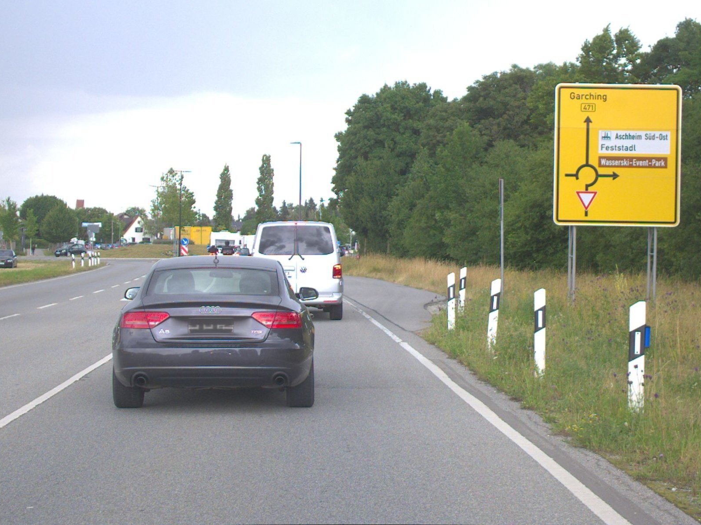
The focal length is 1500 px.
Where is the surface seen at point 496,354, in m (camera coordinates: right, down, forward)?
(1.95, 1.22, 20.03)

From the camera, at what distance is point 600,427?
36.0ft

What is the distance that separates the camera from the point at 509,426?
12.5 metres

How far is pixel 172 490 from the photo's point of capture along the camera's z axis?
911cm

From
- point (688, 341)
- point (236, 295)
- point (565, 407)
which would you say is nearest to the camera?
point (236, 295)

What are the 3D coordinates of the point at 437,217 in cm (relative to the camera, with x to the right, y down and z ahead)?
(448, -231, 7692)

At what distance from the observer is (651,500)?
8.85m

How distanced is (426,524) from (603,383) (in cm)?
773

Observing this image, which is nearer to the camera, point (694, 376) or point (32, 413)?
point (32, 413)

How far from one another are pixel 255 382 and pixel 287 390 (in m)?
0.43

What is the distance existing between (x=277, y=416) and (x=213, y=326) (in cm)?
103

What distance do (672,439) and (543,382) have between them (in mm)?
3977

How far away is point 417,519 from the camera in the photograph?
8090mm

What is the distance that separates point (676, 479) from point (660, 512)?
1.00 m

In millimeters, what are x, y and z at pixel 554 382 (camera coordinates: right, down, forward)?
(2041, 1194, 15037)

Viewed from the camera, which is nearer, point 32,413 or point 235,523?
point 235,523

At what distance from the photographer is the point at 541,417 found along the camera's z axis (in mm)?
13281

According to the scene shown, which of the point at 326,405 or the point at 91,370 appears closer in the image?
the point at 326,405

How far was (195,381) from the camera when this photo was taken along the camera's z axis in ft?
41.4

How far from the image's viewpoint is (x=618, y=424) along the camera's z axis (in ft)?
36.1

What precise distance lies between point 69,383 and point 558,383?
17.2ft

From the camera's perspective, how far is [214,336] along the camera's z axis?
12688 millimetres

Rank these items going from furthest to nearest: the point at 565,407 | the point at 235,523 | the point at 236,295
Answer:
1. the point at 565,407
2. the point at 236,295
3. the point at 235,523
